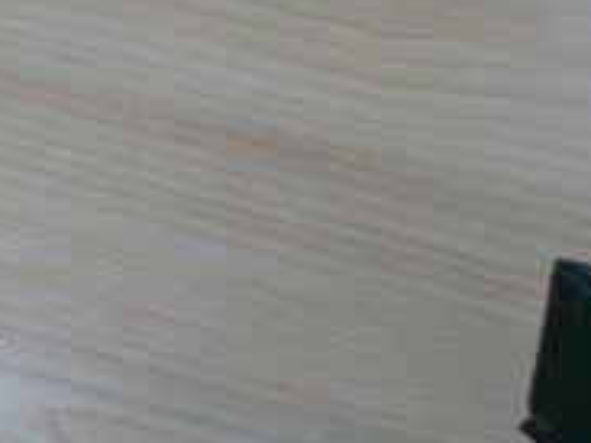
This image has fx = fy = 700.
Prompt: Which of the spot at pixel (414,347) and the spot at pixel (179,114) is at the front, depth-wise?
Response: the spot at pixel (414,347)

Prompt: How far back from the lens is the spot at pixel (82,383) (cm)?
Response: 12.6 centimetres

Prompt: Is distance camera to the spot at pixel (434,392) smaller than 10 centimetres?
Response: no

